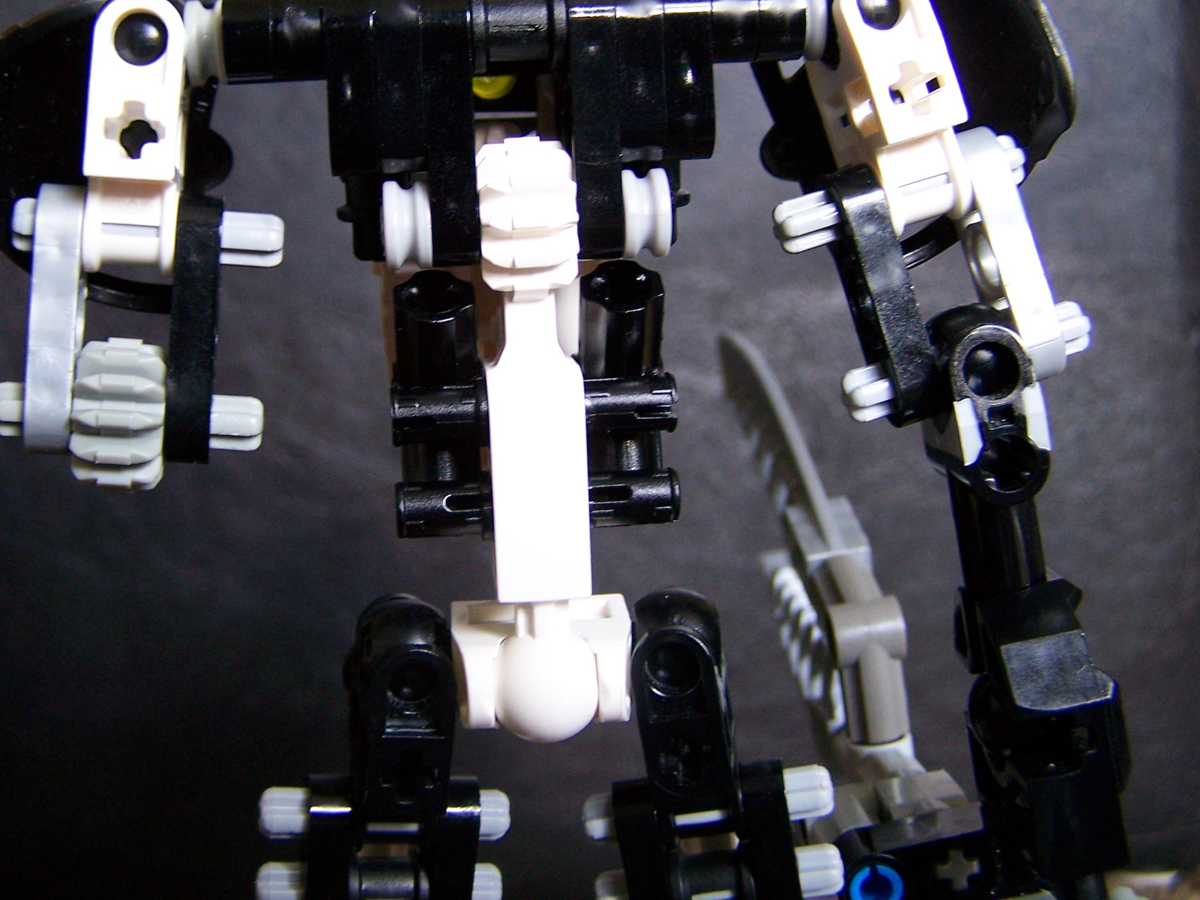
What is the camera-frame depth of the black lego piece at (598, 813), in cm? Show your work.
Edge pixels: (583, 822), (832, 789)
Actual size parallel to the image plane ~ 2.4 cm
Apparent size = sqrt((832 - 583)**2 + (822 - 789)**2) = 251 px
Focal length ~ 1710 px
Depth = focal length * actual size / apparent size = 1710 * 2.4 / 251 = 16.4 cm
